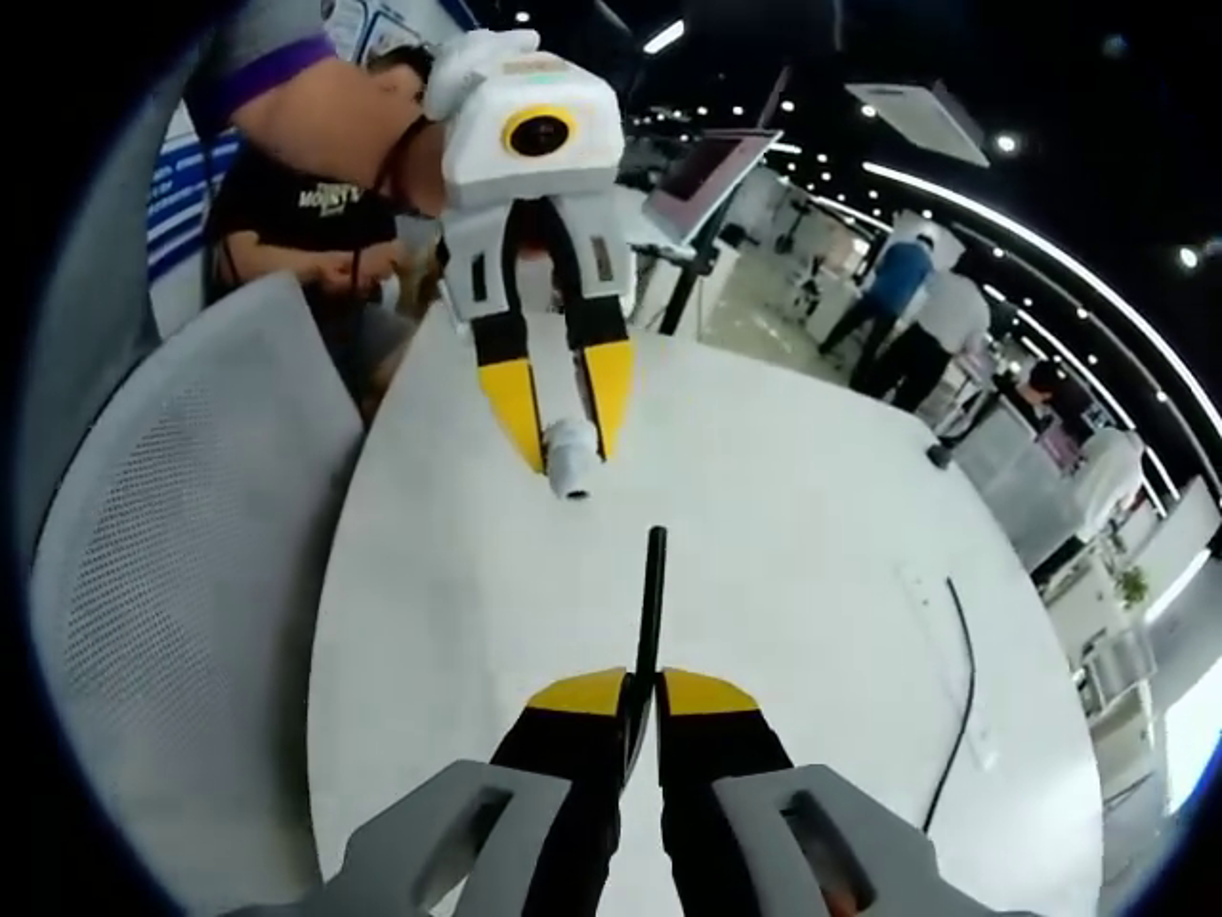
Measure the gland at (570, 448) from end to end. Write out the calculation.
Actual size ≈ 3.2 cm
Edge pixels: (568, 417), (574, 499)
Apparent size = √((574 − 568)² + (499 − 417)²) = 82 px
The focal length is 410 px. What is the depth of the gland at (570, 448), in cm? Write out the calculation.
Depth = focal length × actual size / apparent size = 410 × 3.2 / 82 = 16.0 cm
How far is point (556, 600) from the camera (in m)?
0.27
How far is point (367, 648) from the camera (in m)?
0.19
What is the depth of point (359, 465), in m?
0.28
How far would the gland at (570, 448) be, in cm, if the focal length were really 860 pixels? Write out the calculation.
Depth = focal length × actual size / apparent size = 860 × 3.2 / 82 = 33.6 cm
